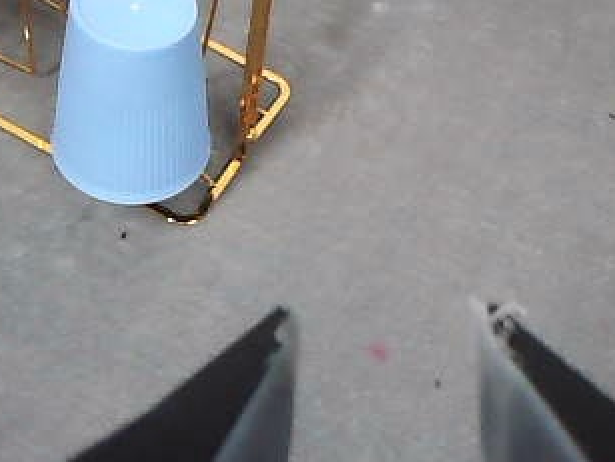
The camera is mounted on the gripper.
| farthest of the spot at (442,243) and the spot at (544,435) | The spot at (442,243) |
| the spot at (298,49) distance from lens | 61 cm |
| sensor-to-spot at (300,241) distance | 54 cm |
